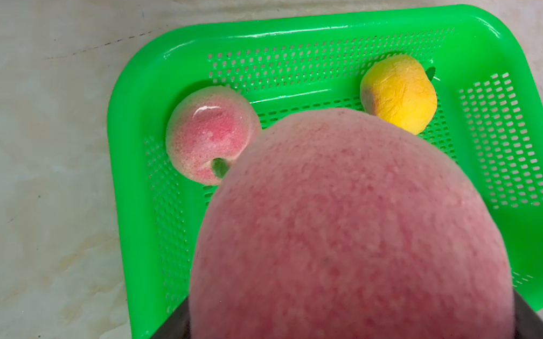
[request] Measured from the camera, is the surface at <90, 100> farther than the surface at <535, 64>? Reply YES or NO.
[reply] NO
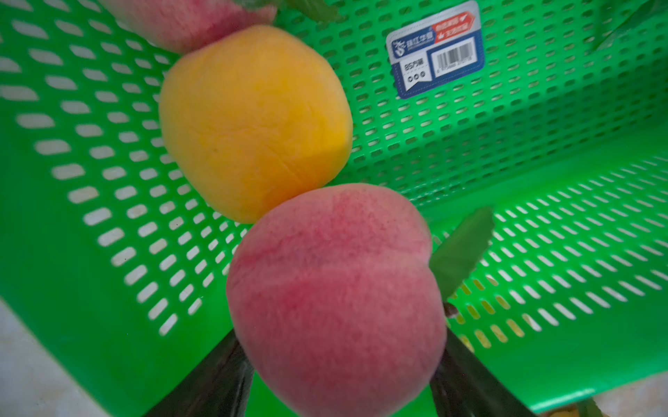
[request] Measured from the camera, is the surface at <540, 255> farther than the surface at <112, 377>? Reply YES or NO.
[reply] YES
